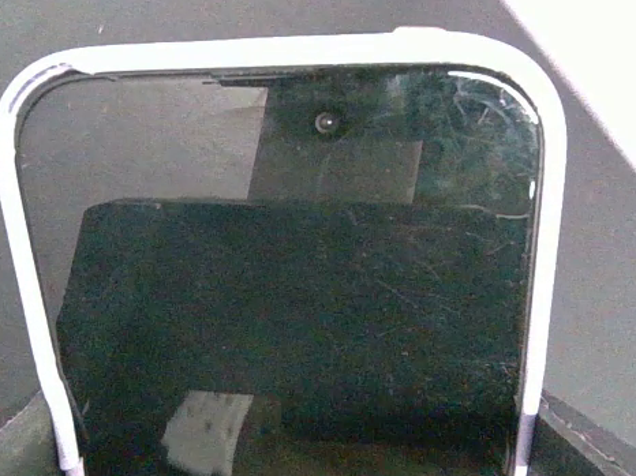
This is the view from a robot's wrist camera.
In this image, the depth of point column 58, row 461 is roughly 8cm.
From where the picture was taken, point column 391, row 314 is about 8cm away.
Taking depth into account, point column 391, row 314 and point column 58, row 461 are 6cm apart.
